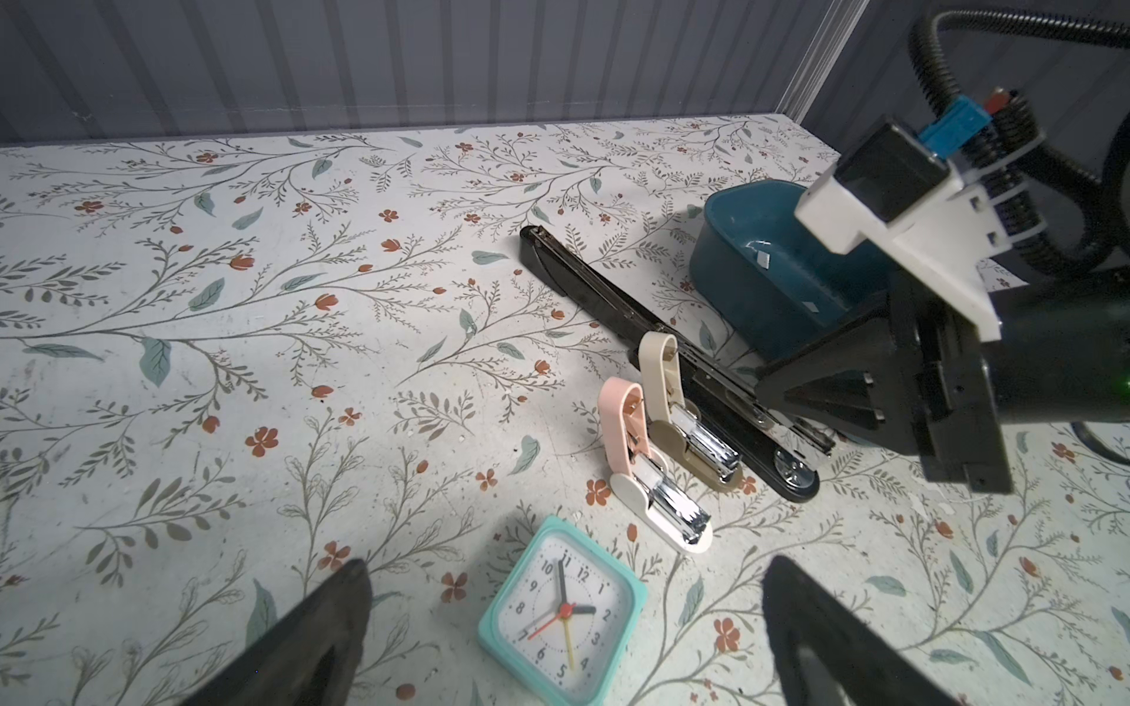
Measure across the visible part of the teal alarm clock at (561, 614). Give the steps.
Physical span ~ 6.0 cm
Opposite edges: (506, 580), (623, 654)
Span in the image = sqrt((623 - 506)**2 + (654 - 580)**2) = 138 px
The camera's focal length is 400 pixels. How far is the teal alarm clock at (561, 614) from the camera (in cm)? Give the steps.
Depth = focal length * physical span / span in the image = 400 * 6.0 / 138 = 17.4 cm
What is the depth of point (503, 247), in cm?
36.7
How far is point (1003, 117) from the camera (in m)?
0.147
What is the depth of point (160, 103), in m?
0.386
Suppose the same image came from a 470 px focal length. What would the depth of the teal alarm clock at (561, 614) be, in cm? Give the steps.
Depth = focal length * physical span / span in the image = 470 * 6.0 / 138 = 20.4 cm
